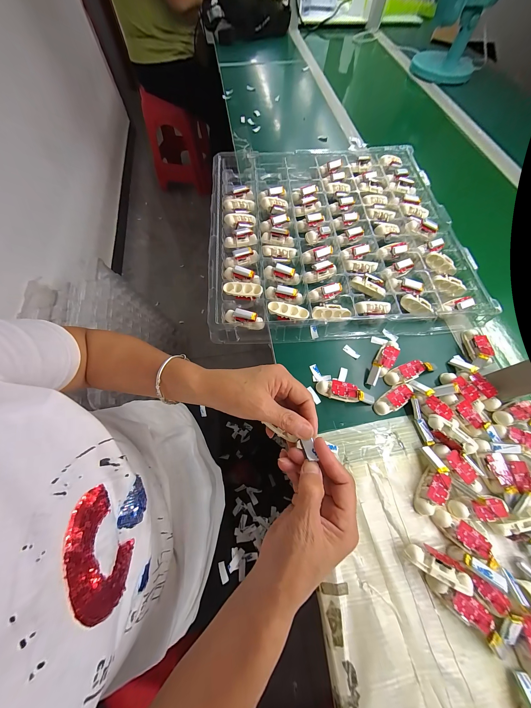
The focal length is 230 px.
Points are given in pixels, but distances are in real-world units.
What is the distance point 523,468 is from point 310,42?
157.8 centimetres

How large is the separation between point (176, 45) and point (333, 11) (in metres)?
0.723

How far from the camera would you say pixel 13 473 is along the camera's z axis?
16.8 cm

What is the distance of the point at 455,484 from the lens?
0.919 feet

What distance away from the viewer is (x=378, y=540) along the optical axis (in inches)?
10.46

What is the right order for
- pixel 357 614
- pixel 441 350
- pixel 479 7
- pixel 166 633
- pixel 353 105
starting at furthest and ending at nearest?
pixel 353 105, pixel 479 7, pixel 441 350, pixel 166 633, pixel 357 614

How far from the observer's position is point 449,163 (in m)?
0.978

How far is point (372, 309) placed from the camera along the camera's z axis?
365 millimetres

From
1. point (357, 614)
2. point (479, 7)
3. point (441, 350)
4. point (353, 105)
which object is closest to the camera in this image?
point (357, 614)

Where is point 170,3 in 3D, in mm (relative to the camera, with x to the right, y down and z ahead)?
(-417, -1542, 1000)

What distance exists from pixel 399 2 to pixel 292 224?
4.666ft

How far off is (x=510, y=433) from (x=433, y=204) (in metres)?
0.447

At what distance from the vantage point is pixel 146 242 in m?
1.425

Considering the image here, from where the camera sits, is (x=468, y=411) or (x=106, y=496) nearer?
(x=106, y=496)

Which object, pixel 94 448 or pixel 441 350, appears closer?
pixel 94 448

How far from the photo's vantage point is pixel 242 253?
40.7 cm

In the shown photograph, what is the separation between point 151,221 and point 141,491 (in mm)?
1835

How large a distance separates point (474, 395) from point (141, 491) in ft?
1.438

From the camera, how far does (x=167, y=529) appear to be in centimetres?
27.9

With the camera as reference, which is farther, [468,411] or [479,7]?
[479,7]

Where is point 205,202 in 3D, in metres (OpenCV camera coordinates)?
(-0.419, -1.054, 1.582)

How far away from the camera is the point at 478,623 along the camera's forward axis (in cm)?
22.6

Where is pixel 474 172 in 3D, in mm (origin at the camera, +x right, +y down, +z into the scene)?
(891, -776, 969)
